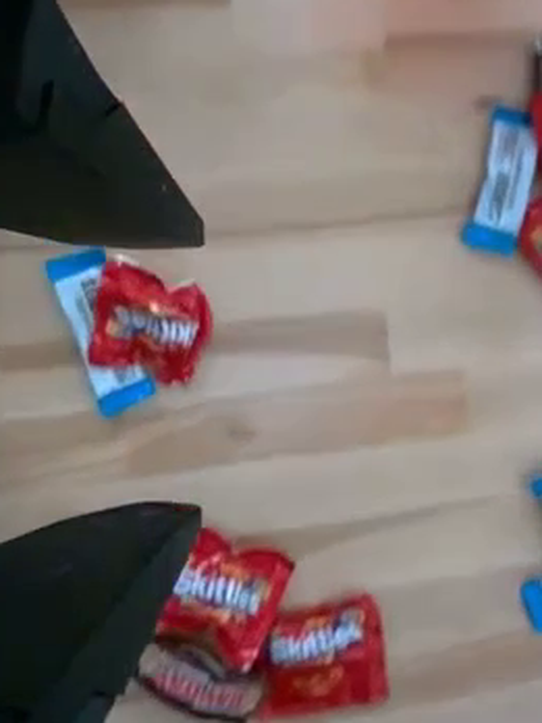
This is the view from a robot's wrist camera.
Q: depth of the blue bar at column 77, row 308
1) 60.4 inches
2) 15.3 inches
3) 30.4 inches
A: 2) 15.3 inches
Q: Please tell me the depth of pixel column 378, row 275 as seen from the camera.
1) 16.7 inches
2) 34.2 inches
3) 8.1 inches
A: 1) 16.7 inches
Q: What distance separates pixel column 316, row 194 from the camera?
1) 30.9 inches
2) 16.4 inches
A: 2) 16.4 inches
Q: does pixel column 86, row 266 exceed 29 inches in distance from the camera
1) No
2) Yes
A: 1) No
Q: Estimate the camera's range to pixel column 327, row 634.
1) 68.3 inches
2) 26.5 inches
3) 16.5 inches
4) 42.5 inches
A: 3) 16.5 inches
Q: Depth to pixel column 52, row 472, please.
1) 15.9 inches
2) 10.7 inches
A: 1) 15.9 inches
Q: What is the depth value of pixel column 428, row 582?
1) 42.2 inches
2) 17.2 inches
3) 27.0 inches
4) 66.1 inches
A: 2) 17.2 inches
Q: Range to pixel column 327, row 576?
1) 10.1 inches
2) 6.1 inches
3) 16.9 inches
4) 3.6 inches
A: 3) 16.9 inches
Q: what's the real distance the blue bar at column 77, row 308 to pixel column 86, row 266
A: 1.0 inches
